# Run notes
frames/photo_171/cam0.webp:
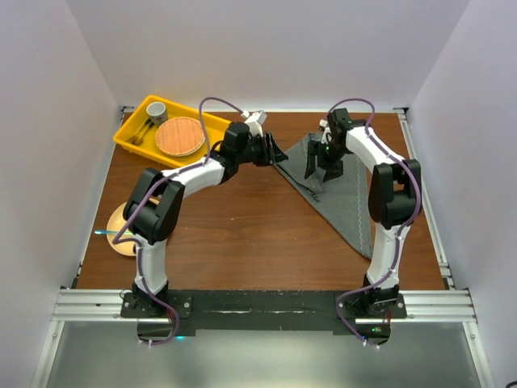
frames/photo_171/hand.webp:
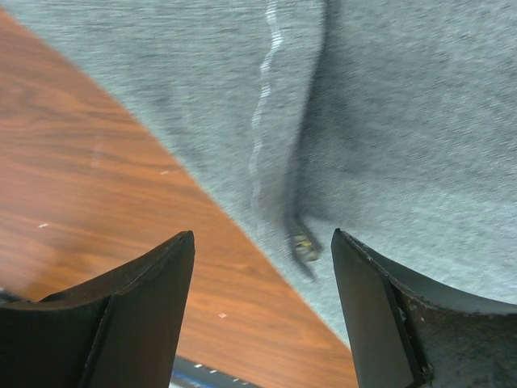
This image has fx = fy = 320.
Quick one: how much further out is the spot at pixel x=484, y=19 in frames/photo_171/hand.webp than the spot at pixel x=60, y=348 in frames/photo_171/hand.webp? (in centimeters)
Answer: 5.8
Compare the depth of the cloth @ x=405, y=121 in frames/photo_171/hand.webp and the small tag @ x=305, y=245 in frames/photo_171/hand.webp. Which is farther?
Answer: small tag
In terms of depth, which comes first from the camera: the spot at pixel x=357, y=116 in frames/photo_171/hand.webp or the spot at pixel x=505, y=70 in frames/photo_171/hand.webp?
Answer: spot at pixel x=505, y=70 in frames/photo_171/hand.webp
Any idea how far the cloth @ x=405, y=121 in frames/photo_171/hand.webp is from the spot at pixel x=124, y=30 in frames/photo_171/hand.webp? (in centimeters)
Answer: 13.8
